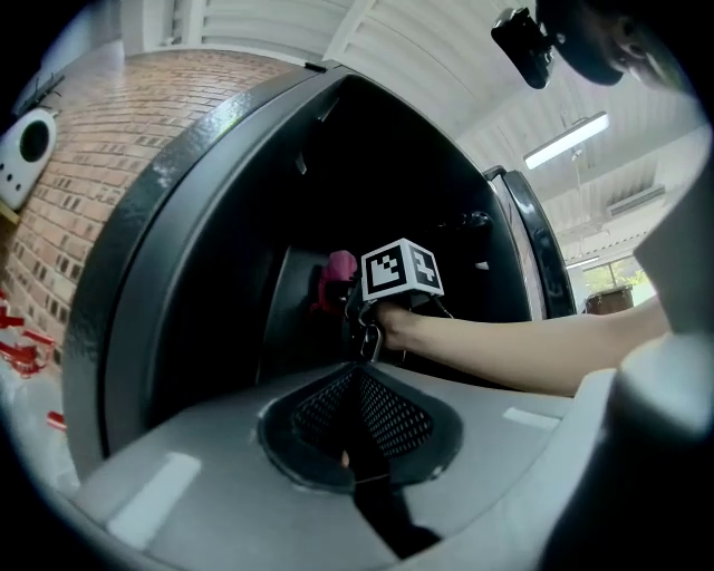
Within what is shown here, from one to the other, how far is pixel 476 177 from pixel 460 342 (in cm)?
28.3

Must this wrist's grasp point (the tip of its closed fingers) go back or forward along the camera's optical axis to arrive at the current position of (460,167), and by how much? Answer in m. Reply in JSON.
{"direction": "forward", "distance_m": 0.116}

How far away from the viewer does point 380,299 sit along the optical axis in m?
0.195

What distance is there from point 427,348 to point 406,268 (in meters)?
0.101

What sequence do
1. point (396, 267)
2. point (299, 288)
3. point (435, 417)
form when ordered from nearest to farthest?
point (435, 417)
point (396, 267)
point (299, 288)

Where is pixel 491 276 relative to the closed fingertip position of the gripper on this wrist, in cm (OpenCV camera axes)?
(20.5, -6.4, 11.6)

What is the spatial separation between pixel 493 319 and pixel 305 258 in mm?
368

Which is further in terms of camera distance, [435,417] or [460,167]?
[460,167]

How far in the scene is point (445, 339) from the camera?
176 millimetres

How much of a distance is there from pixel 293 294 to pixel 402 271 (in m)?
0.231

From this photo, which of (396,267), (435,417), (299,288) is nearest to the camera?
(435,417)

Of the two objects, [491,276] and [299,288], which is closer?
[491,276]

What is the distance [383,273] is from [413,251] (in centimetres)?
4.5

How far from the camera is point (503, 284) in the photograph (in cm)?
20.7

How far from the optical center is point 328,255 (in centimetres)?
38.7

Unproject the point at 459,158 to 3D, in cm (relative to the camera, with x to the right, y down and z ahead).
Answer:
(16.7, -20.3, 21.4)

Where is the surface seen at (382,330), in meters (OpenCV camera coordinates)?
(0.034, 0.065, 0.221)

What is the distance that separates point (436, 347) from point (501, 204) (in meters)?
0.279

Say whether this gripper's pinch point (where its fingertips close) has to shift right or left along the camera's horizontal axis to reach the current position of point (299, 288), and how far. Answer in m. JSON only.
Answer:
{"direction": "left", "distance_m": 0.126}

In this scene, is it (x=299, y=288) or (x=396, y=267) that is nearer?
(x=396, y=267)

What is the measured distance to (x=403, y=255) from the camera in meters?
0.188

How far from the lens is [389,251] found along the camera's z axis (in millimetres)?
202

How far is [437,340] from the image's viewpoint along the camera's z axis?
181mm

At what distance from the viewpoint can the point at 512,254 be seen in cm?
20.2

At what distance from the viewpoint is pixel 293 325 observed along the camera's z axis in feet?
1.024

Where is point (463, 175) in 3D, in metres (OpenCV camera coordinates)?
(0.187, -0.188, 0.237)

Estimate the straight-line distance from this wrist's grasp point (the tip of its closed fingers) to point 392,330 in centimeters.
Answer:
10.9
